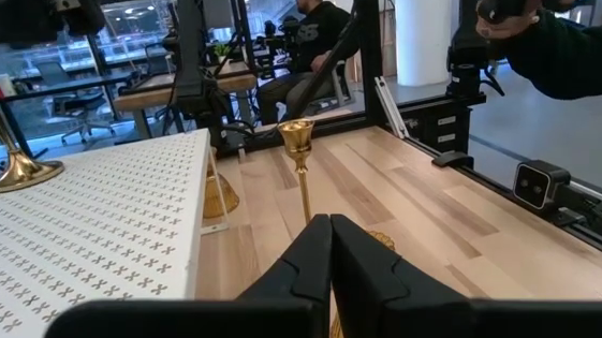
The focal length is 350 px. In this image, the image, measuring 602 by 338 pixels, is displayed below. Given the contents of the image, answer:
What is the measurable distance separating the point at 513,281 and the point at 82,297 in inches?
13.48

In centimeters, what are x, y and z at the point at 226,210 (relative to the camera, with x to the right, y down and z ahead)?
(-11.2, 6.4, 52.7)

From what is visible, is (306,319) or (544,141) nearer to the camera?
(306,319)

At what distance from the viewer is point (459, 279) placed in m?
0.332

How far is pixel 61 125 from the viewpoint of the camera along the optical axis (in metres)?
4.187

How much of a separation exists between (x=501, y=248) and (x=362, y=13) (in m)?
0.536

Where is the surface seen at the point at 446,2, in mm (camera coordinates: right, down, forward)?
(1468, -1674, 3494)

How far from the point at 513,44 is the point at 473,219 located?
23.9cm

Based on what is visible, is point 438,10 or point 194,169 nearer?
point 194,169

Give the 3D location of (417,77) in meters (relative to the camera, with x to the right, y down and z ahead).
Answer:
(1.276, -0.995, 3.802)

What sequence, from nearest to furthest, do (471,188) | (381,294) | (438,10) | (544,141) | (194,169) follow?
(381,294) < (194,169) < (471,188) < (544,141) < (438,10)

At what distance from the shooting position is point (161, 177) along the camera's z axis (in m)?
0.304

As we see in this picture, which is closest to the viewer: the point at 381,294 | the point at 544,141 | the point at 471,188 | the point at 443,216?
the point at 381,294

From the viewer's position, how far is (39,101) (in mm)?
4104

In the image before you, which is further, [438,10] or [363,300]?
[438,10]

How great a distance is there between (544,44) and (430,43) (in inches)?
139.39

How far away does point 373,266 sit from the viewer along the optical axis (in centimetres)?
7.0

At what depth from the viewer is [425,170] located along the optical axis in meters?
0.570

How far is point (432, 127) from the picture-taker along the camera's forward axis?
85.3 centimetres

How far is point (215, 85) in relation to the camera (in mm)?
695

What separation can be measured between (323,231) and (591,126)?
363.7 centimetres

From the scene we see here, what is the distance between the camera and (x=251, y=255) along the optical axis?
419 mm

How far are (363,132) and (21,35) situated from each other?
24.74 inches
